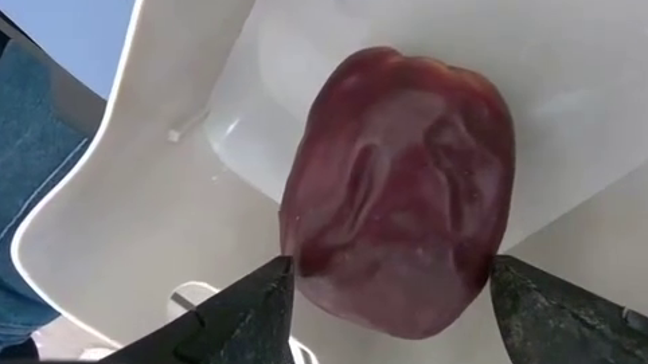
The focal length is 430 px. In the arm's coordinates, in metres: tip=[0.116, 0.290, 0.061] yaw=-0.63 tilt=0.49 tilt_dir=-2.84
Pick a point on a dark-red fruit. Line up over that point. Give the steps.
Dark-red fruit: at (397, 188)
Going straight down, the gripper lands at: (393, 262)
Offset right in the picture ≈ -0.003 m
Offset up in the picture ≈ 0.015 m
Picture right, in the arm's axes = (cos(yaw), sin(yaw)) = (cos(-0.63), sin(-0.63)) = (0.808, -0.589)
Picture up, in the arm's axes = (-sin(yaw), cos(yaw)) = (0.589, 0.808)
Move = offset right × picture right + offset up × picture up = -0.003 × (0.808, -0.589) + 0.015 × (0.589, 0.808) = (0.006, 0.014) m
Target = tip + move = (0.116, 0.290) + (0.006, 0.014) = (0.122, 0.304) m
Distance to move = √(0.006² + 0.014²) = 0.015 m
Lined up already (within 0.02 m)? 0.015 < 0.02, so yes
